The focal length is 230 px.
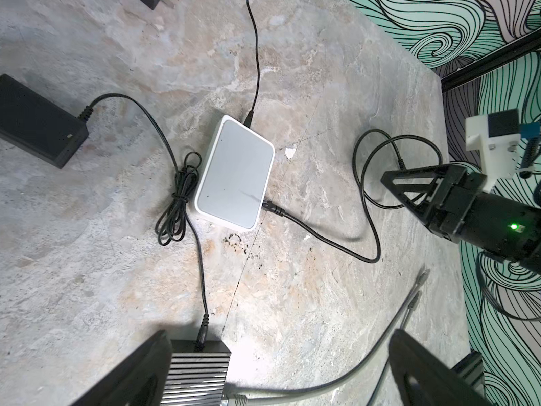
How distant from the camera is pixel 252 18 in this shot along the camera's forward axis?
31.1 centimetres

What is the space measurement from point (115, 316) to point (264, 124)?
0.244m

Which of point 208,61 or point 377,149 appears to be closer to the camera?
point 208,61

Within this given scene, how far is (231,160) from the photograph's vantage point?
9.96 inches

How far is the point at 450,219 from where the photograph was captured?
23.3 centimetres

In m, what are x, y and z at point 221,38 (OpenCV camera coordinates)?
(-0.058, -0.185, 0.283)

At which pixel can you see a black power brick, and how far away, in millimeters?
(27, 119), 164 millimeters

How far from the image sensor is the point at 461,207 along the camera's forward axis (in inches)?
9.04

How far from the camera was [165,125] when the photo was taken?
0.236 m

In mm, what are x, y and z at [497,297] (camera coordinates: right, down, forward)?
(599, 233, 567)

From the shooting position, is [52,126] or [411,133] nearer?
[52,126]

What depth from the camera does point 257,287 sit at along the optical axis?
10.48 inches

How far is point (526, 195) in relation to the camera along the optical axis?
1.759 ft

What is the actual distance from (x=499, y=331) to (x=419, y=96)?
0.603m

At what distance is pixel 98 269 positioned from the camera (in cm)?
19.3

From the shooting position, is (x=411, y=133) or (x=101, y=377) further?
(x=411, y=133)

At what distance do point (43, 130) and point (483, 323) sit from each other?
3.021 feet

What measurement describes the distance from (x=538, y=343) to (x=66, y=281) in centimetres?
89.1
